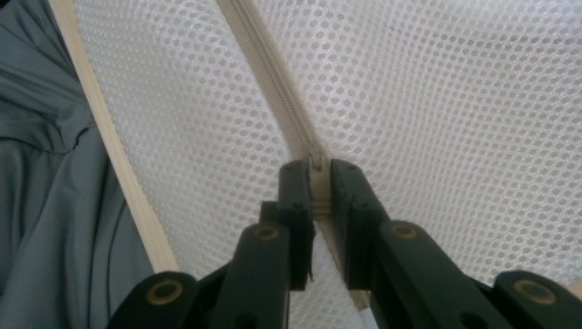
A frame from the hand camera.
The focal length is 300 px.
Prompt: Distance of the spot at pixel column 52, row 22 from the lens? [centimeters] Roughly is fine. Use a full sentence.
Response: The distance from the camera to the spot at pixel column 52, row 22 is 26cm.

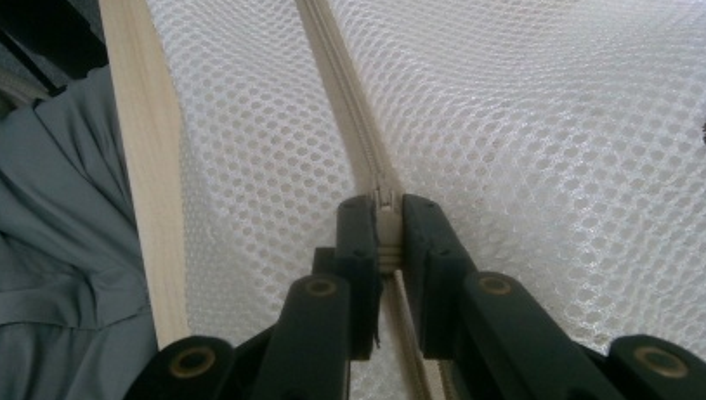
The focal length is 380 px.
Prompt: Distance of the spot at pixel column 502, row 298 from the lens? [centimeters] Roughly is fine. Use a full sentence.
Response: The distance from the camera to the spot at pixel column 502, row 298 is 6cm.

